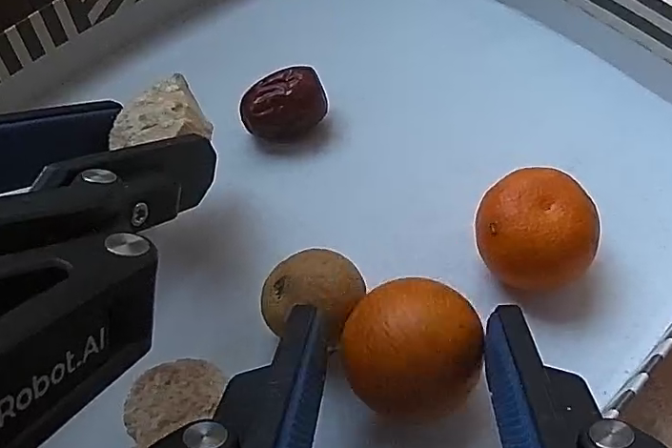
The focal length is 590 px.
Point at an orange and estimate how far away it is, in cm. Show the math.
Location: (536, 223)
Opposite edges: (476, 229), (599, 229)
Apparent size = 599 - 476 = 123 px
Physical size ≈ 3.0 cm
Depth = focal length · physical size / apparent size = 590 · 3.0 / 123 = 14.4 cm
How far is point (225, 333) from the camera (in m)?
0.146
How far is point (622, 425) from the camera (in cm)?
7.7
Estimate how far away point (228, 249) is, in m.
0.162
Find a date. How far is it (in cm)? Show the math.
Location: (287, 103)
Opposite edges: (244, 126), (322, 87)
Apparent size = √((322 - 244)² + (126 - 87)²) = 87 px
Physical size ≈ 2.7 cm
Depth = focal length · physical size / apparent size = 590 · 2.7 / 87 = 18.3 cm
